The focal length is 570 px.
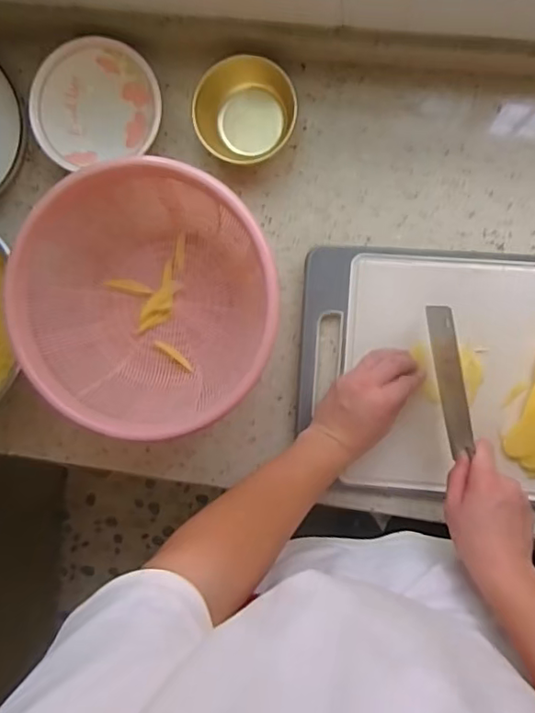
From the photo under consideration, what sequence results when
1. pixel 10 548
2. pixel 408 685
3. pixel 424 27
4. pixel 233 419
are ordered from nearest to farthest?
pixel 408 685 → pixel 424 27 → pixel 233 419 → pixel 10 548

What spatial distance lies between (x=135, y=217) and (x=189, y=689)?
508mm

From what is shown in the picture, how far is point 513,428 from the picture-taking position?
636 mm

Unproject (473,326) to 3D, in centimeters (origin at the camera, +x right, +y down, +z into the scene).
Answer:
(23.8, -3.6, 64.5)

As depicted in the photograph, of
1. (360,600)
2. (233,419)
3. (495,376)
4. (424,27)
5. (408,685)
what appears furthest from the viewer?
(233,419)

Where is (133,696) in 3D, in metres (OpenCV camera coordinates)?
(-0.069, 0.176, 0.312)

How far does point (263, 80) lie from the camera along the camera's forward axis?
24.70 inches

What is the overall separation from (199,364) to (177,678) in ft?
1.361

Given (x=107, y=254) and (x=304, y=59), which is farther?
(x=107, y=254)

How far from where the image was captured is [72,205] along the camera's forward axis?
2.088ft

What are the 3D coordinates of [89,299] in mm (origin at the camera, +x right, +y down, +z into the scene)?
(-213, -70, 705)

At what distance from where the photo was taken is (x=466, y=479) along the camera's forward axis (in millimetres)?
562

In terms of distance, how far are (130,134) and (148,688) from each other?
594 millimetres

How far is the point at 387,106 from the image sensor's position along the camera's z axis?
642mm

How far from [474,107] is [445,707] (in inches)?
23.06

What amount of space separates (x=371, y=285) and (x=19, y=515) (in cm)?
127.1

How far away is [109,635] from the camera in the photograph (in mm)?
352

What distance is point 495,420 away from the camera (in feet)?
2.105

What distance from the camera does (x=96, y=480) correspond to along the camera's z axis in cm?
160.3

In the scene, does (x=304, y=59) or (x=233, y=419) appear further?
(x=233, y=419)

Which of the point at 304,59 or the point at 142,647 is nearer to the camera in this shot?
the point at 142,647

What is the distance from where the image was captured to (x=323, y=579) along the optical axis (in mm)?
464

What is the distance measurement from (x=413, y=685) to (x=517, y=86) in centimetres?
60.2
